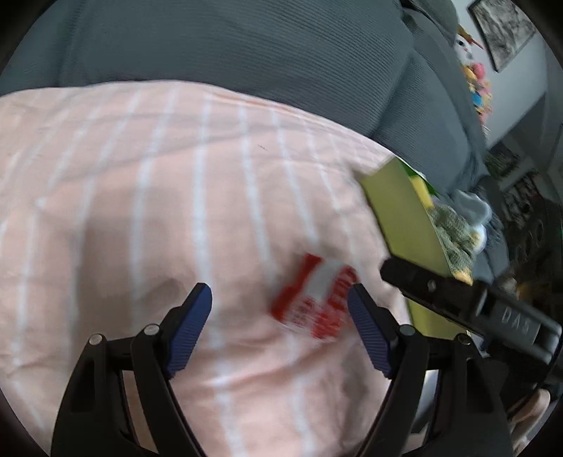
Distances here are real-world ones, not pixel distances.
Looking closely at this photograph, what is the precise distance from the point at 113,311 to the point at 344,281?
6.79 inches

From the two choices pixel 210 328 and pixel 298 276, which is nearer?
pixel 210 328

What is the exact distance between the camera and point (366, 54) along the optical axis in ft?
0.927

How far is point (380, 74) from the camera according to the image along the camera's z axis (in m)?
0.328

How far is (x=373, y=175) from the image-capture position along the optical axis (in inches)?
11.76

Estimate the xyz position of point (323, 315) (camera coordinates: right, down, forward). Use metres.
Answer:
(0.030, 0.062, 0.145)

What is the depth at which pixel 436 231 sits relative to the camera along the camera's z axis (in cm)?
21.2

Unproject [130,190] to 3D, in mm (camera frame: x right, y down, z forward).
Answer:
(-134, -35, 155)

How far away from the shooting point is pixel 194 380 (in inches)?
4.31

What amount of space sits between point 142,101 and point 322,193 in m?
0.280

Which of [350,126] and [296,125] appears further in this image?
[350,126]

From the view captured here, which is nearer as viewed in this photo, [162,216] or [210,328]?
[210,328]

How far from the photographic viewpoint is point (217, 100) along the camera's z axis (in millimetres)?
273

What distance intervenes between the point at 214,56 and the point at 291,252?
29.6 centimetres

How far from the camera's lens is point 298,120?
34.2 cm

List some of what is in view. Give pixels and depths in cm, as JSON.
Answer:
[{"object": "green box", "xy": [402, 225], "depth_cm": 25.5}]

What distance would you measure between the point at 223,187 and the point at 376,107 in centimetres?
41.9

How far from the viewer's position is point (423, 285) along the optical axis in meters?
0.102
